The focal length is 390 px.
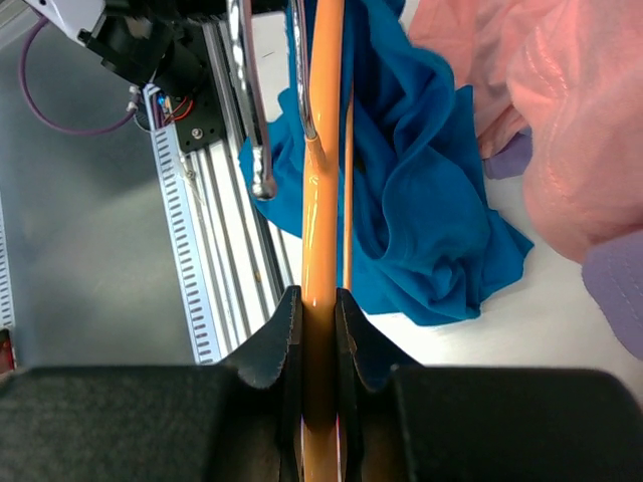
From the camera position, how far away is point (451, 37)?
413 mm

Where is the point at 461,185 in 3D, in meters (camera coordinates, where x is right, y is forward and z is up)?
(0.110, 0.316, 0.048)

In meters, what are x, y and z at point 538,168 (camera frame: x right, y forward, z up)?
(0.074, 0.137, 0.027)

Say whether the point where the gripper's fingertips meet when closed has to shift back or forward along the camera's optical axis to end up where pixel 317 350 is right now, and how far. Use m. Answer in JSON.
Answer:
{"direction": "back", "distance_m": 0.033}

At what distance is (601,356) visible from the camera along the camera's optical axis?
0.346m

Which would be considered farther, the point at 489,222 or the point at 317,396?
the point at 489,222

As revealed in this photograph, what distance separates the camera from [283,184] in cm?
43.2

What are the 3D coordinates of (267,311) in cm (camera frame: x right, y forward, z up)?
(-6.8, 46.7, -7.9)

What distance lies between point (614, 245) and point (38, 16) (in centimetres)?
89.7

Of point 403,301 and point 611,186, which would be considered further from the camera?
point 403,301

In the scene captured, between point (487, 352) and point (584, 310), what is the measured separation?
0.093m

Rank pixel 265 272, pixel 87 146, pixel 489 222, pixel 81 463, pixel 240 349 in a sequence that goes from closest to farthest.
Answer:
1. pixel 81 463
2. pixel 240 349
3. pixel 489 222
4. pixel 265 272
5. pixel 87 146

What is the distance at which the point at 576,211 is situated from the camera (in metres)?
0.127

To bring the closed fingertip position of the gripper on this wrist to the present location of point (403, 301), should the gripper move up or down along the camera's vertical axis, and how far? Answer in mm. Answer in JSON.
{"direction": "down", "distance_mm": 32}

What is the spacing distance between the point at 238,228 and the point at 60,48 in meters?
0.476

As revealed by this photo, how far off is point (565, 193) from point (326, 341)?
0.091m

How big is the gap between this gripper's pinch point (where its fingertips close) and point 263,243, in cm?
33.7

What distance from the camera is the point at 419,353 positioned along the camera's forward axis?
0.401 m

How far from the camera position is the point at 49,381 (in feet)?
0.108

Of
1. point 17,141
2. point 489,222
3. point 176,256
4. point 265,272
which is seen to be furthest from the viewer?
point 17,141

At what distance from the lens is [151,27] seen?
406mm

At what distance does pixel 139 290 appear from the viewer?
0.540 m

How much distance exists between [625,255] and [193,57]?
0.522m

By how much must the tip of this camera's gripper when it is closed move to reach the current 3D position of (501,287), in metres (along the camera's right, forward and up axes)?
(0.164, 0.211, -0.020)

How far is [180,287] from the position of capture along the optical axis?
0.515m

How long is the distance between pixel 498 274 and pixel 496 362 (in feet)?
0.287

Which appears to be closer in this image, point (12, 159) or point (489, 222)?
point (489, 222)
